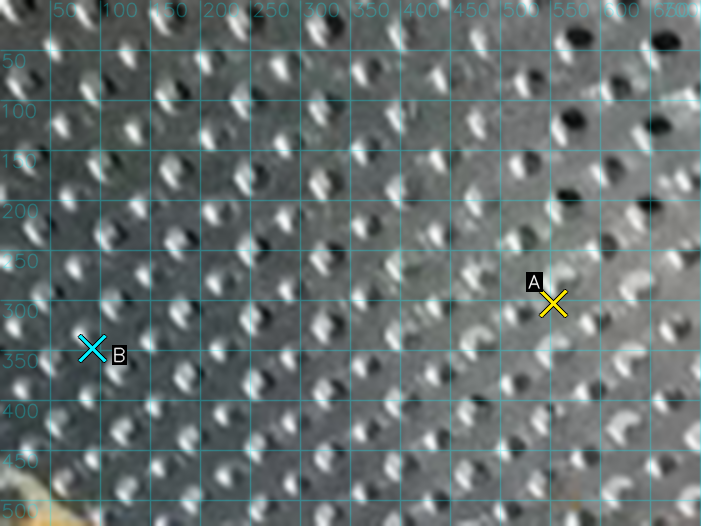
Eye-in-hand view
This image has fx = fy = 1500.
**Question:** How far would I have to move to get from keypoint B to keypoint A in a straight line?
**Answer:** approx. 5.1 inches

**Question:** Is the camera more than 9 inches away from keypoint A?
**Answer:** yes

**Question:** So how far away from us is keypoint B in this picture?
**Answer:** approx. 16.6 inches

